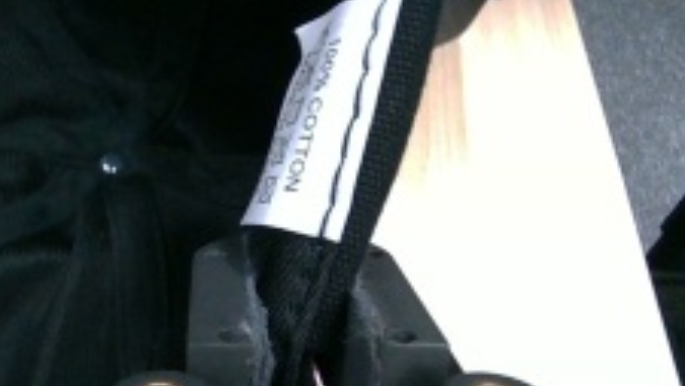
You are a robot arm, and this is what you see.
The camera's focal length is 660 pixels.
Operator: What's the depth of pixel (439,214) in this frame, in centimetres? Just the number.
Robot: 20.8
Operator: Distance of the white label from the lens, in centimetres? Just the number.
Robot: 9.3
Operator: I'm checking: pixel (473,363) further than 10 cm from the camera? Answer yes or no.
Robot: yes
